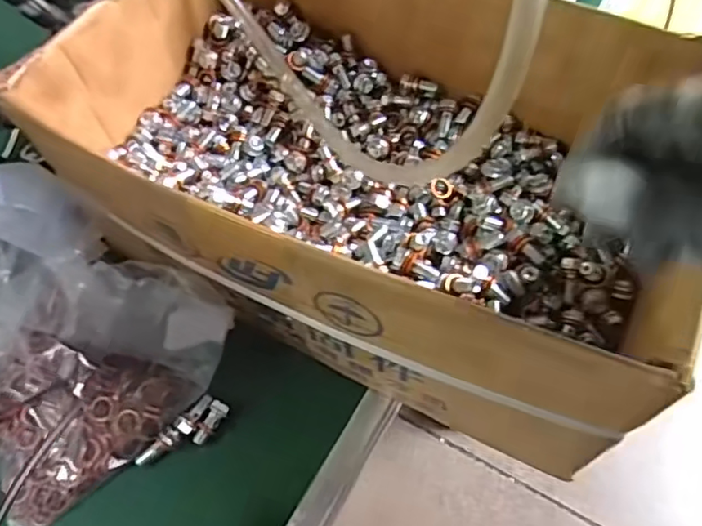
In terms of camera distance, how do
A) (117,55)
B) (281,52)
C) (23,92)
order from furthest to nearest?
1. (281,52)
2. (117,55)
3. (23,92)

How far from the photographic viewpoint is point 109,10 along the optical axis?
1.243 ft

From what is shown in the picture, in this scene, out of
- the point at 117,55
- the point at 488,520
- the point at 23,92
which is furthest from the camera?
the point at 488,520

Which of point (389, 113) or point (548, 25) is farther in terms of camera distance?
point (389, 113)

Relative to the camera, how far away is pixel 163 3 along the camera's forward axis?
0.42 meters

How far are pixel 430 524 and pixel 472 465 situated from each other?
12.7cm

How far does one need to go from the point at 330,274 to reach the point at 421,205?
0.14m

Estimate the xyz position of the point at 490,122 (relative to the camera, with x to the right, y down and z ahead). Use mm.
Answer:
(61, -61, 250)

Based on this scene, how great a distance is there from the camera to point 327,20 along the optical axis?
445 millimetres

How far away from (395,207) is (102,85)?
0.714 feet

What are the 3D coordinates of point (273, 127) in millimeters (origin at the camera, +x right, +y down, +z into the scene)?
(-61, -107, 450)

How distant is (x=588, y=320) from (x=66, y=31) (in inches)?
14.59

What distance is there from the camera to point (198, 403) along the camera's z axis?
1.279ft

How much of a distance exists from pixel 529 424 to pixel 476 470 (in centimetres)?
81.4

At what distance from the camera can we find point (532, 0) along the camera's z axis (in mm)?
207

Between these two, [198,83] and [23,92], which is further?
[198,83]

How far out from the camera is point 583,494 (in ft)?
3.36

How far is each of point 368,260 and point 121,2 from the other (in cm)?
24.1

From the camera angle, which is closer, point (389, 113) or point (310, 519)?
point (310, 519)

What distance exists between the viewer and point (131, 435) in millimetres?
380

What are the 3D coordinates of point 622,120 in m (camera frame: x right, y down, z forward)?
(0.099, -0.052, 0.210)

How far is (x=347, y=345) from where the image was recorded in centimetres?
33.2

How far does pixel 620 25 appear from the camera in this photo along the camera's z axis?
336mm
